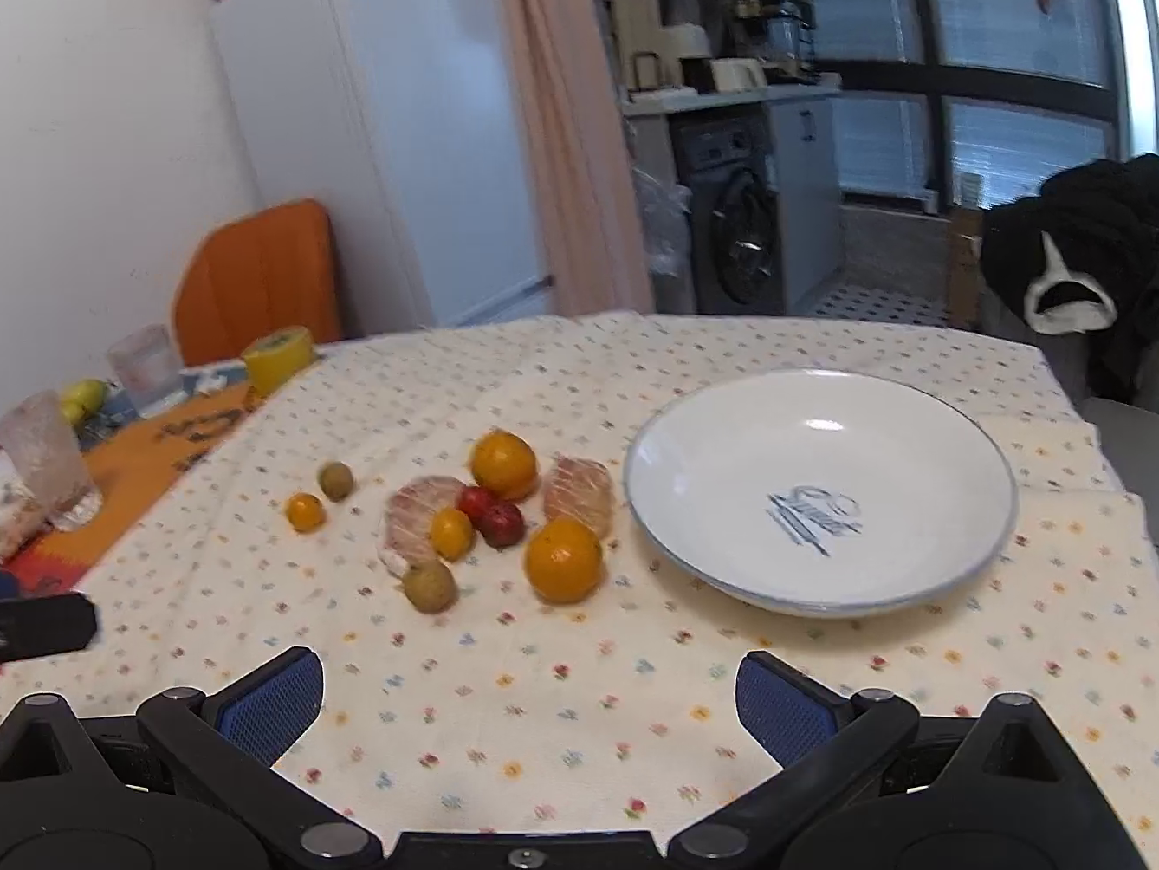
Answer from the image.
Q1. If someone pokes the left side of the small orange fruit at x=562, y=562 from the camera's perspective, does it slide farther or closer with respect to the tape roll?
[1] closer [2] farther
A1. 2

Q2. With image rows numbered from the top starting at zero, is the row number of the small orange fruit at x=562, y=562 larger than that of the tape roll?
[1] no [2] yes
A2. 2

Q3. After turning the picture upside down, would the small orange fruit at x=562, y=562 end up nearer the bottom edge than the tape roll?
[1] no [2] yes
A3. 1

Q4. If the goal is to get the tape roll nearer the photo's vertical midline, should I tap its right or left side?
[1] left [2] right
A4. 1

